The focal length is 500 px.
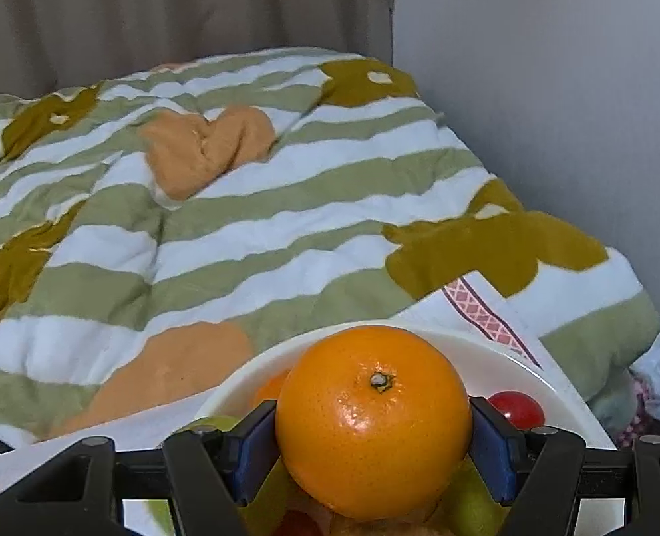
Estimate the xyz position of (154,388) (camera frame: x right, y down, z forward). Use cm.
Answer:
(-16.0, 10.6, 42.0)

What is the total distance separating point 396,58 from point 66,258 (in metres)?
0.962

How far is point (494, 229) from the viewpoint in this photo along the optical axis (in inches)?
19.00

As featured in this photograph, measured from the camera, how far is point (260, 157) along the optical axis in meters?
0.753

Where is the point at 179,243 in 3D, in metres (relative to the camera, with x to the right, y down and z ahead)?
(-0.200, -0.034, 0.639)

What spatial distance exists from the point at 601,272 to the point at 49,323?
56.5 cm

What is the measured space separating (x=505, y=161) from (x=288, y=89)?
0.433 meters

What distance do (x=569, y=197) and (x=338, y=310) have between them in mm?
527

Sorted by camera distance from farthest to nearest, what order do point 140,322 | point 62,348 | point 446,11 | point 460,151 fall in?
1. point 446,11
2. point 460,151
3. point 140,322
4. point 62,348

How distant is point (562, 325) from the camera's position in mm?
412

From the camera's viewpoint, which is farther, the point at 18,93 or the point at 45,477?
the point at 18,93

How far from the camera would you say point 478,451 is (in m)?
0.124

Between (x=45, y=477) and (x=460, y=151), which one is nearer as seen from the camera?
(x=45, y=477)

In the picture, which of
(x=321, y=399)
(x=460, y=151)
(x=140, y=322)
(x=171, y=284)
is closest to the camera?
(x=321, y=399)

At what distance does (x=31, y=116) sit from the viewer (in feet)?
2.872

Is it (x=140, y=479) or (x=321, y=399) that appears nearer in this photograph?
(x=140, y=479)

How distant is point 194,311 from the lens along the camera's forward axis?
0.532 meters

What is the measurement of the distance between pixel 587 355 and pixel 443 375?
0.350m

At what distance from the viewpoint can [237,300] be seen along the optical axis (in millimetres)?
518

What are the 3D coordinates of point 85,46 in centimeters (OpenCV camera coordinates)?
(-62.1, -55.9, 105.3)

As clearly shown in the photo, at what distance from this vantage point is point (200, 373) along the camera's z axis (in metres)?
0.427

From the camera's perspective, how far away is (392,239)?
0.556 meters

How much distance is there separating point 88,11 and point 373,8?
70.6 cm
